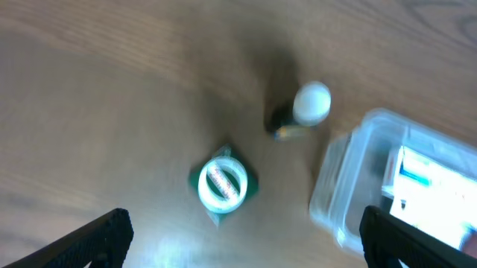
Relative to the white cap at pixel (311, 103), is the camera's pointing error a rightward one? no
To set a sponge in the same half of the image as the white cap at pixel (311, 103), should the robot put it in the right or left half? right
